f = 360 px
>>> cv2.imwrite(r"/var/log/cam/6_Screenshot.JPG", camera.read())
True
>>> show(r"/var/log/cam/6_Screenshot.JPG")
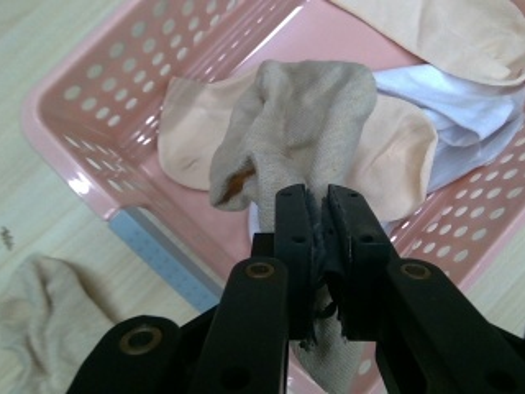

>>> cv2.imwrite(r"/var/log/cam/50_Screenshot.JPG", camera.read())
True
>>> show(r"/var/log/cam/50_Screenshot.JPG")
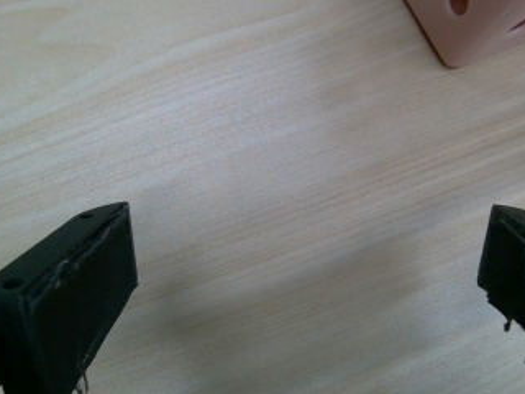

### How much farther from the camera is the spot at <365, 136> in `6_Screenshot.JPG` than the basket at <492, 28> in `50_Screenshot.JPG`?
11.6 cm

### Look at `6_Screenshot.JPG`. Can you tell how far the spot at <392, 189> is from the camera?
22.3 cm

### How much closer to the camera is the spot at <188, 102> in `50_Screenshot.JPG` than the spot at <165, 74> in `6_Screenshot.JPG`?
10.6 cm

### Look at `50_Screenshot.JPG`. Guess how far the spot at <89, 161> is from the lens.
12.0 cm

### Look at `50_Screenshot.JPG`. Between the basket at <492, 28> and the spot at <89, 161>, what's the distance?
13.3 cm

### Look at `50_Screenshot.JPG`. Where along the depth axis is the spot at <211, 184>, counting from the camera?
11.9 cm

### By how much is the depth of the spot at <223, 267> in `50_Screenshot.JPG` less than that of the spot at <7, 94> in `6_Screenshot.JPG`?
13.7 cm

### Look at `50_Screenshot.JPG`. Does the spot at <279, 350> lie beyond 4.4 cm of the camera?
Yes

